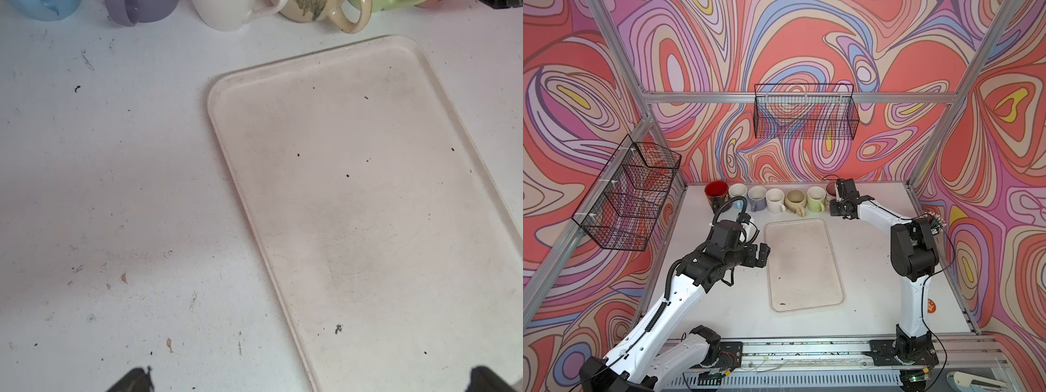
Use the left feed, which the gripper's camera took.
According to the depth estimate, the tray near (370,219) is 33 centimetres from the camera.
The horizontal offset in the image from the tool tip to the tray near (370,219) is 7 centimetres to the right.
